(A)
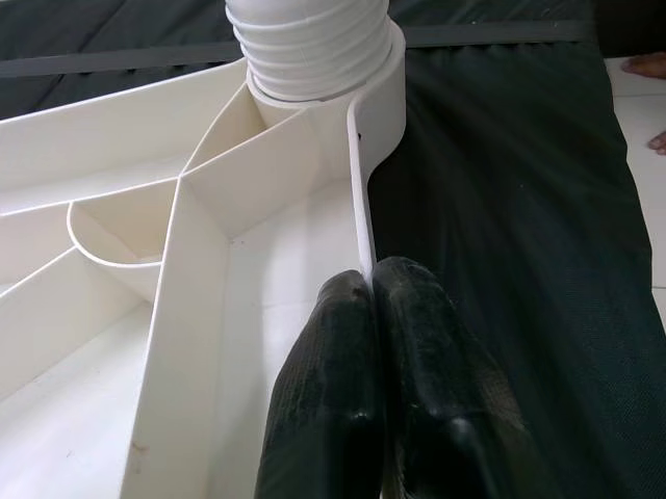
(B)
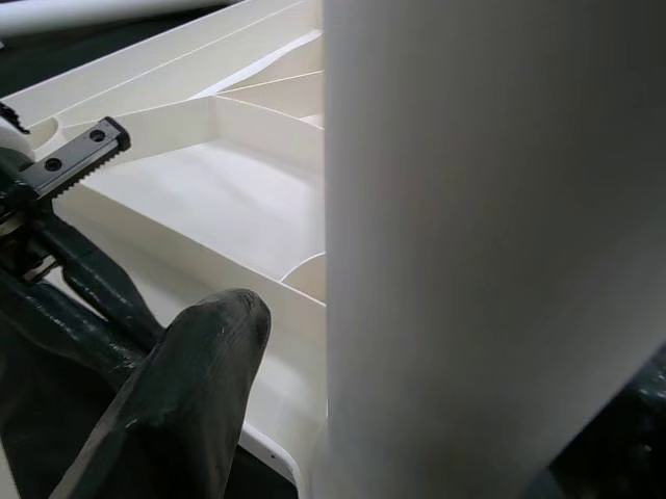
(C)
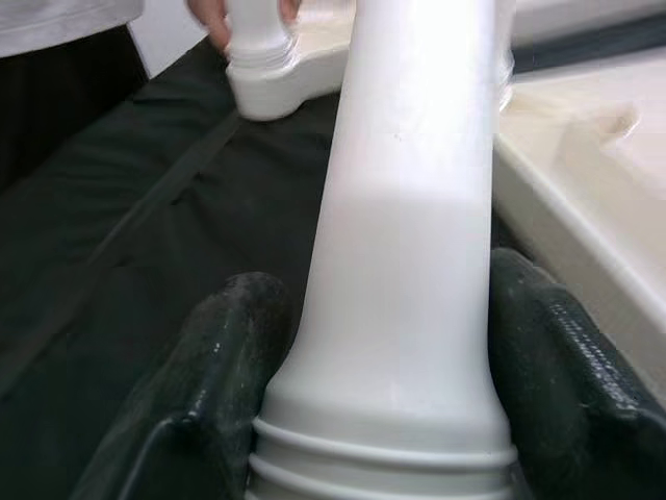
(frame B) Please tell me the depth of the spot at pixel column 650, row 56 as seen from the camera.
0.052 m
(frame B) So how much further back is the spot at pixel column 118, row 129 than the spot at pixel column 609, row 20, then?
0.142 m
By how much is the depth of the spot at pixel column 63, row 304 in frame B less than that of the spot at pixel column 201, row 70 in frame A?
0.058 m
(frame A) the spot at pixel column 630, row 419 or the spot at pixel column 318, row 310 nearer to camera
the spot at pixel column 318, row 310
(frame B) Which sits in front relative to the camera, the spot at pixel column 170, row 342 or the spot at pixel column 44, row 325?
the spot at pixel column 170, row 342
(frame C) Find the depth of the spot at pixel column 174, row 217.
0.272 m
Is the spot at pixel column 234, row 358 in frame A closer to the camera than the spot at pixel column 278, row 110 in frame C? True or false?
true
